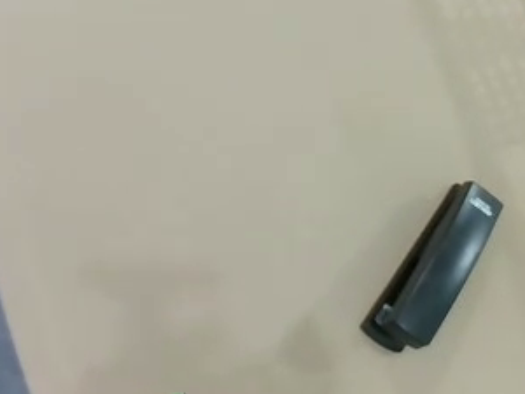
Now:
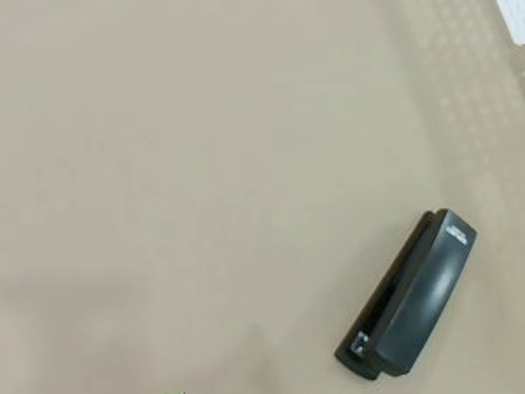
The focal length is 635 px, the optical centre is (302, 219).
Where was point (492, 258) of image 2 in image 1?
[523, 230]
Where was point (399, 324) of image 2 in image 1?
[420, 297]
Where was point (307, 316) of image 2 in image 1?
[334, 288]
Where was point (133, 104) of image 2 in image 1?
[163, 85]
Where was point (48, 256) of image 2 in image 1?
[82, 232]
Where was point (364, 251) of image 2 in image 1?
[392, 223]
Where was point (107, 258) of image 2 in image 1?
[139, 233]
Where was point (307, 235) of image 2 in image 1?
[334, 208]
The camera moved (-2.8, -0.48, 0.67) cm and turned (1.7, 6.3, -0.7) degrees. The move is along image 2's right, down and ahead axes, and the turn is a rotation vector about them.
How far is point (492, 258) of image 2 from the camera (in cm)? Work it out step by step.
Match in image 1: (523, 230)
Lens distortion: too large to triangulate
Depth by eye ~ 44.6 cm
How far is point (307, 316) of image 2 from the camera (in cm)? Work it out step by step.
Match in image 1: (334, 288)
Lens distortion: small
With the camera's turn undone = (334, 288) rotated by (-1.7, -6.3, 0.7) degrees = (263, 307)
Parallax in x = 263 - 307 = -44 px
Pixels from centre = 263 - 302 = -39 px
Depth = (focal length * move right - pixels from centre * move ahead) / parallax = (635 * (-2.8) - (-39) * 0.67) / (-44) = (-1778 - (-26.13)) / (-44) = -1751.87 / (-44) = 39.8 cm
